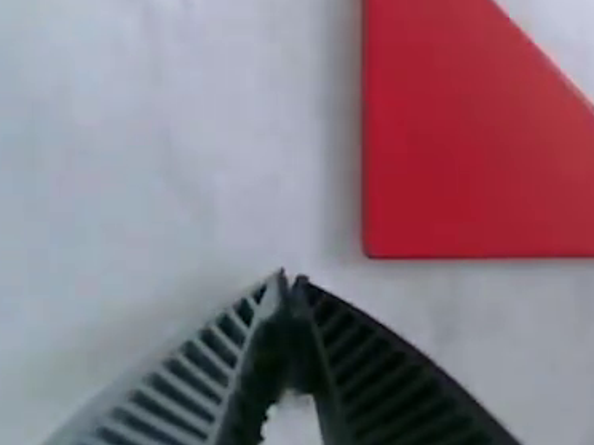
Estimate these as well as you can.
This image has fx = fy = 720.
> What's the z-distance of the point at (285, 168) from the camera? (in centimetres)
roughly 13.1 centimetres
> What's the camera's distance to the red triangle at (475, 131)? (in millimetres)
roughly 124 millimetres
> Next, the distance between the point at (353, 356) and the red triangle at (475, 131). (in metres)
roughly 0.045 metres
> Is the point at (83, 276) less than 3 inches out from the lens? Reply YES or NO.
NO
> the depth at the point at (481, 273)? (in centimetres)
roughly 13.4 centimetres
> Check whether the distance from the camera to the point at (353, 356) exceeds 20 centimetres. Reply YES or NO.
NO
